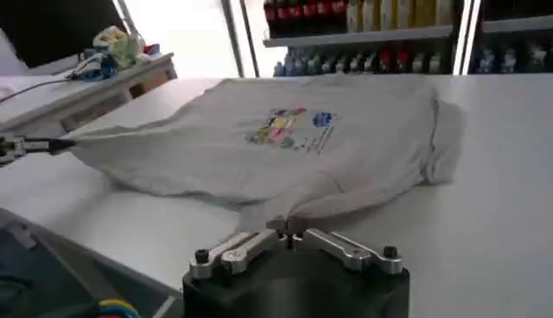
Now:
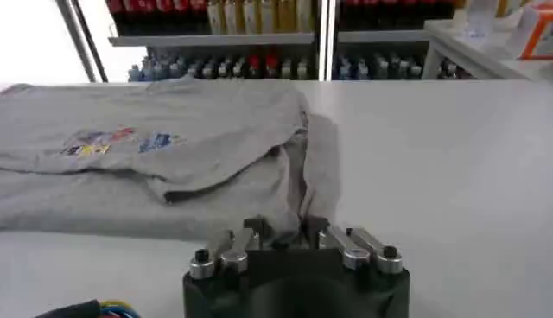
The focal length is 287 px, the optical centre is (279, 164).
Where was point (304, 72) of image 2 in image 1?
[437, 65]
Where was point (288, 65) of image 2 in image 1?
[419, 59]
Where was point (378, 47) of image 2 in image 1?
[532, 35]
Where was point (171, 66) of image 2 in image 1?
[308, 62]
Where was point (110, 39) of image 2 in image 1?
[264, 41]
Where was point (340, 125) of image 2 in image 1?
[469, 113]
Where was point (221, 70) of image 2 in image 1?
[353, 65]
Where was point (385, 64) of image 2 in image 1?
[542, 53]
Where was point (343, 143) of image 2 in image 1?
[470, 127]
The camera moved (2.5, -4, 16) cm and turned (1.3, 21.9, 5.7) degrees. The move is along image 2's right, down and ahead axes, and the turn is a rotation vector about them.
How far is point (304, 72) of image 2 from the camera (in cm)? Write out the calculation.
Same point in image 1: (437, 65)
Lens distortion: small
Corrected for the turn = (437, 65) rotated by (-1.3, -21.9, -5.7) degrees = (305, 75)
Parallax in y = 75 − 72 = 3 px, too small to triangulate
Depth ≈ 124.2 cm
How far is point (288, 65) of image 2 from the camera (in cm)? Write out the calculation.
Same point in image 1: (419, 59)
Lens distortion: small
Corrected for the turn = (419, 59) rotated by (-1.3, -21.9, -5.7) degrees = (290, 69)
Parallax in y = 69 − 65 = 4 px, too small to triangulate
Depth ≈ 127.8 cm
